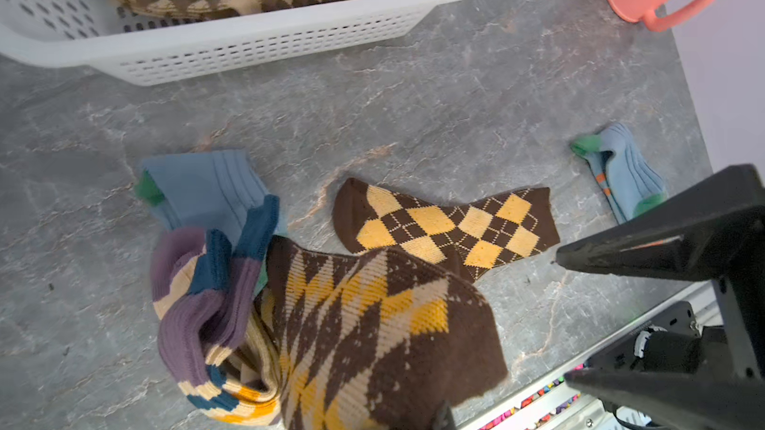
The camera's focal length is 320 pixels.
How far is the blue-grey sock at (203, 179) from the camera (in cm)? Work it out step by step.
True size ≈ 6.2 cm
Opposite edges: (193, 225), (210, 152)
Apparent size = √((210 − 193)² + (225 − 152)²) = 75 px
Depth = focal length × true size / apparent size = 320 × 6.2 / 75 = 26.5 cm
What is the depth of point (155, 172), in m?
0.265
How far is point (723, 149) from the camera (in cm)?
50.8
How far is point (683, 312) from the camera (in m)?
0.460
